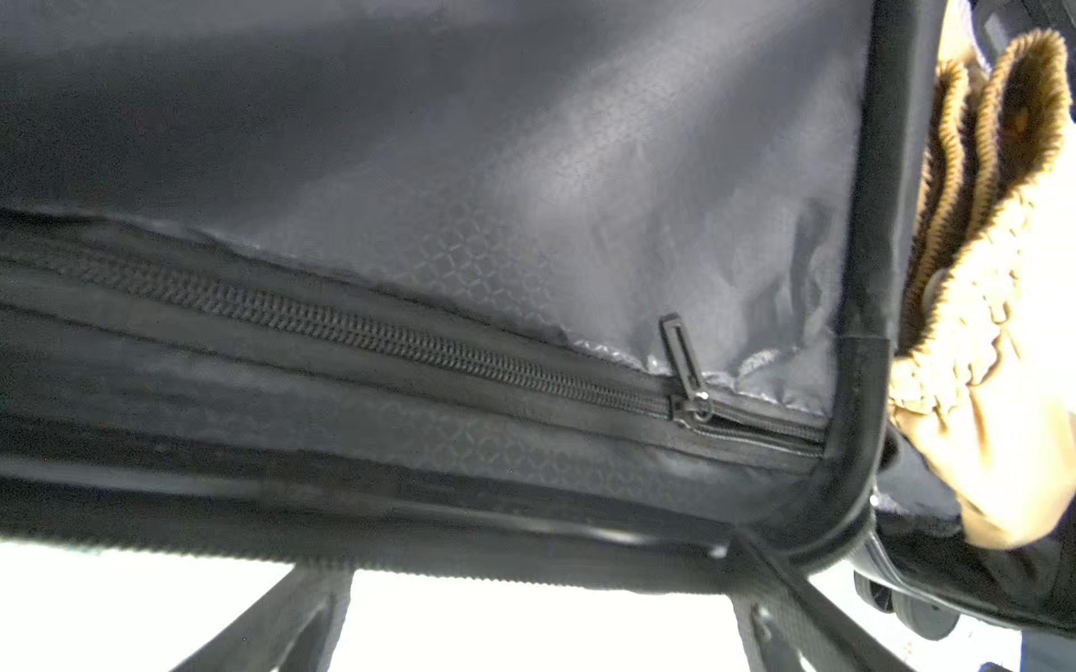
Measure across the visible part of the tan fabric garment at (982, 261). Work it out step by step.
Actual span ≈ 23.5 cm
Edge pixels: (982, 73), (982, 546)
Span in the image = 546 − 73 = 473 px
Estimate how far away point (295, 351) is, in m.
0.084
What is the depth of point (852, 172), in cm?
15.6
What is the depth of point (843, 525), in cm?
12.1
